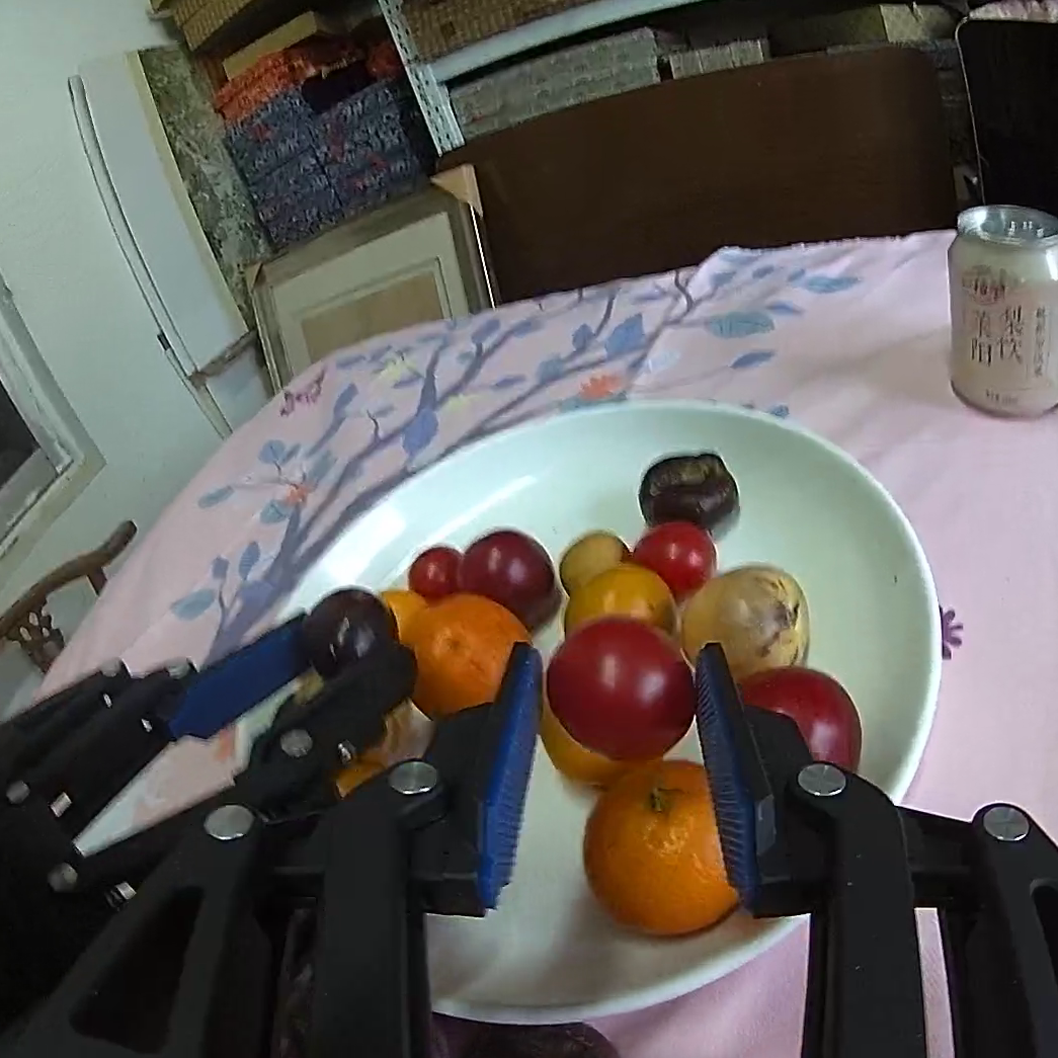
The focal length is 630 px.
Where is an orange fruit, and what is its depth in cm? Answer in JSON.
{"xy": [465, 638], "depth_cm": 18.9}
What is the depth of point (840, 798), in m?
0.073
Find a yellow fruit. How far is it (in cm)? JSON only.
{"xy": [589, 547], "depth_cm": 23.0}
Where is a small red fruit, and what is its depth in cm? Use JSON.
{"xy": [678, 551], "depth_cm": 21.7}
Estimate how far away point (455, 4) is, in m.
0.790
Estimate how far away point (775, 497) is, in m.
0.239
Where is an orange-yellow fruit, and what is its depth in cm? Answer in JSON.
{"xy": [623, 592], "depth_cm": 19.4}
